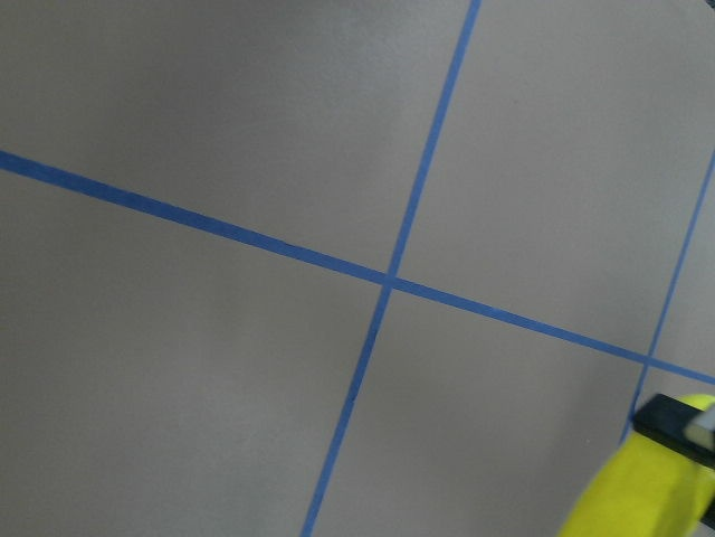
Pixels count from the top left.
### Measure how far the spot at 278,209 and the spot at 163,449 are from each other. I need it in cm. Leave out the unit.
18.6

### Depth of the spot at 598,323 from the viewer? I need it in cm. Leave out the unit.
56.8

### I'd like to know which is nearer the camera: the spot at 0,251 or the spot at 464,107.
spot at 0,251

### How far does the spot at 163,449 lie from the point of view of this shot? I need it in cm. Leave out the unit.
36.1

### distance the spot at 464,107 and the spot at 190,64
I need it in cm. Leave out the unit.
22.4

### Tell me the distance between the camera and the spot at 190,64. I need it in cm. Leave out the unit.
33.1

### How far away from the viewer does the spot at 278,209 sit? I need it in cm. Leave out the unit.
37.4

